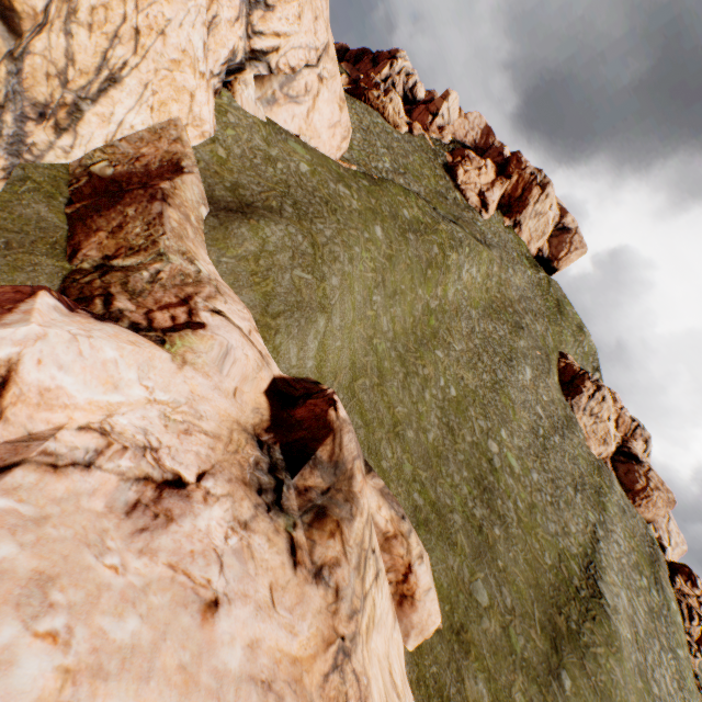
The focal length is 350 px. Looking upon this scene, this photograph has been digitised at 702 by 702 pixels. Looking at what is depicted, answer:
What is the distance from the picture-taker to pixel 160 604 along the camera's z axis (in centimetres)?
623

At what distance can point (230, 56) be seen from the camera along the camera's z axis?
62.6 ft

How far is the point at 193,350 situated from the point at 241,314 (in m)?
3.63

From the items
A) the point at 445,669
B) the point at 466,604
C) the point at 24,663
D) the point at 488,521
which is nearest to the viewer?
the point at 24,663

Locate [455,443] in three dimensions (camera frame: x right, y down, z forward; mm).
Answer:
(7815, 6915, 26188)

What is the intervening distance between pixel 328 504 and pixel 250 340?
21.8ft

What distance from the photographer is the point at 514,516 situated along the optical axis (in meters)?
25.9

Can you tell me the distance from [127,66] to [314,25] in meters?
14.2

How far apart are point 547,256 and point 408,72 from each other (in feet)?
158

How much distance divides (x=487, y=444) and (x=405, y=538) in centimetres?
1786

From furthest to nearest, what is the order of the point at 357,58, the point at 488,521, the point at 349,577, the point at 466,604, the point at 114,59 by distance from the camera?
the point at 357,58 → the point at 488,521 → the point at 466,604 → the point at 114,59 → the point at 349,577

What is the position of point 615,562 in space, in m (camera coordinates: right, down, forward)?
(24.34, 19.40, 32.25)

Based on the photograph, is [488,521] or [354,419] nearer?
[354,419]

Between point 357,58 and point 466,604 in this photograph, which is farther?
point 357,58

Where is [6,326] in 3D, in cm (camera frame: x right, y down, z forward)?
(-641, -46, 652)

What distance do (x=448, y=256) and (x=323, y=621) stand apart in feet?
111

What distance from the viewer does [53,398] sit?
22.6 feet

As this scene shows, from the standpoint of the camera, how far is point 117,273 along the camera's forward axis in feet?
38.3

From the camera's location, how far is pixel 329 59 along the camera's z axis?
2559cm

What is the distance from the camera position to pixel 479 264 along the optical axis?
146 feet

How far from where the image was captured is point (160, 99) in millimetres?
15289

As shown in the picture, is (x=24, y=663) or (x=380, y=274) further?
(x=380, y=274)

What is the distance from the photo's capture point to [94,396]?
768 centimetres
